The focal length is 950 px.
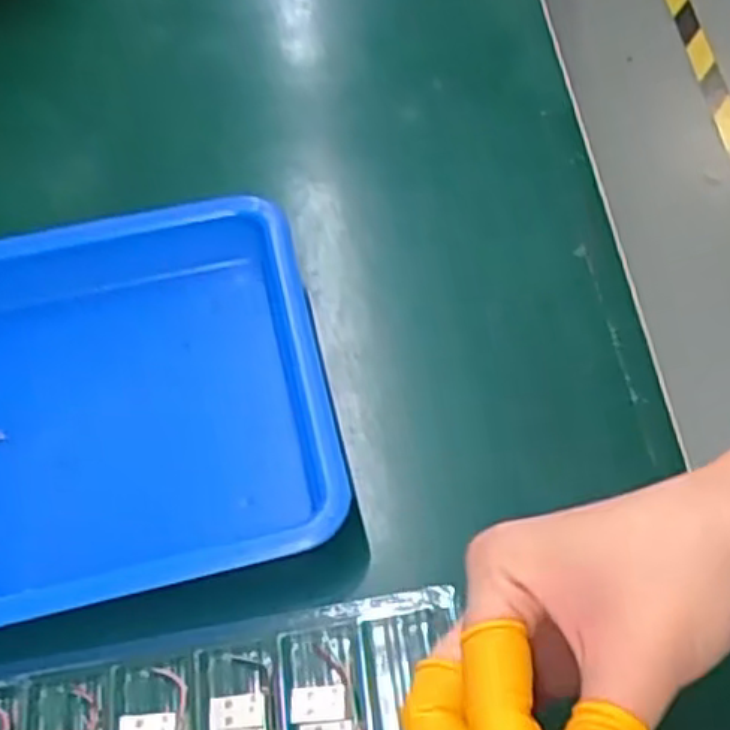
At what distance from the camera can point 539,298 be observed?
1.404 feet

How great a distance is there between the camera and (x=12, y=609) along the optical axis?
340 mm

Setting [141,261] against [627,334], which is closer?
[627,334]

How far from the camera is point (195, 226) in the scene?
1.424 feet

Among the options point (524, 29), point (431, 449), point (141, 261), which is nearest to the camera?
point (431, 449)

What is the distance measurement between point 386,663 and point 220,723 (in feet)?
0.190

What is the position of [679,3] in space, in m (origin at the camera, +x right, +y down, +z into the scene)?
(0.570, -0.641, 1.729)

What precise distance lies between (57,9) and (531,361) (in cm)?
35.7

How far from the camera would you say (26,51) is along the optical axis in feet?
1.978

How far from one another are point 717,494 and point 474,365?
17.9 centimetres

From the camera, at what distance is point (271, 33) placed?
0.559 m

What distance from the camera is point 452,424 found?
38.6cm

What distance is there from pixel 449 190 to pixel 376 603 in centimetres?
22.4

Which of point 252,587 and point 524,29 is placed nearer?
point 252,587

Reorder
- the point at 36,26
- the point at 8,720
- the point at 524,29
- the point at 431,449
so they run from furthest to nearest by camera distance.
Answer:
the point at 36,26 → the point at 524,29 → the point at 431,449 → the point at 8,720

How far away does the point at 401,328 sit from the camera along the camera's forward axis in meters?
0.419

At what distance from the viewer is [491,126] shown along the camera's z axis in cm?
50.1

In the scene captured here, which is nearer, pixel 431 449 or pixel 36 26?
pixel 431 449

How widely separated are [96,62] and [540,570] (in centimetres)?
47.0

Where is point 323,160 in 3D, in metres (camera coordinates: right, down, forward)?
(-0.015, -0.094, 0.481)

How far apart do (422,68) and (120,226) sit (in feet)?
0.596

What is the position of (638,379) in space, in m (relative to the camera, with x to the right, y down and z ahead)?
(0.114, 0.006, 0.384)

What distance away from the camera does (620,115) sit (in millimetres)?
1713
